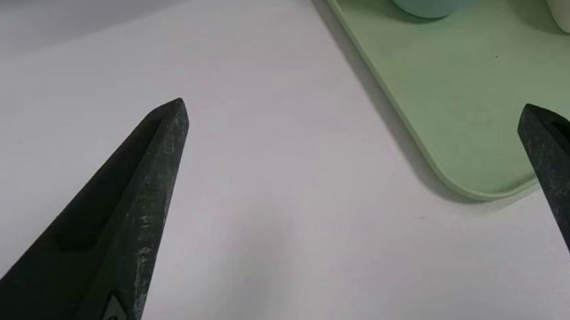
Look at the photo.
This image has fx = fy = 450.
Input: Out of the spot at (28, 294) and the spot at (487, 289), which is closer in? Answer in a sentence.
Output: For the spot at (28, 294) versus the spot at (487, 289), closer to the camera is the spot at (28, 294).
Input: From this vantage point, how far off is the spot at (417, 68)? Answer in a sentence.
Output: From the lens, the spot at (417, 68) is about 11.3 inches away.
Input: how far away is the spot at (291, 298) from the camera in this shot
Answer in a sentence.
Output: By my estimate, the spot at (291, 298) is 9.3 inches from the camera.
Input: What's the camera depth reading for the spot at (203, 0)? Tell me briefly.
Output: The depth of the spot at (203, 0) is 12.5 inches.
